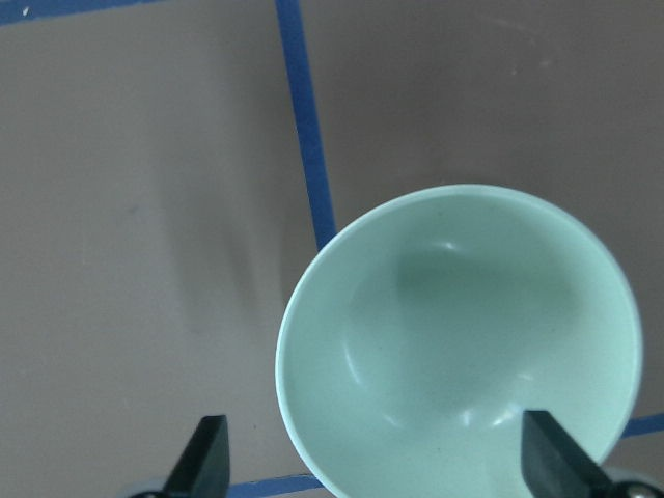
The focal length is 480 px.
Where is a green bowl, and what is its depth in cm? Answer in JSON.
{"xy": [467, 306], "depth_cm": 21.6}
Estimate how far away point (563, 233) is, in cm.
18.1
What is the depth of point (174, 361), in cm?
21.6
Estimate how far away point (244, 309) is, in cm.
21.3
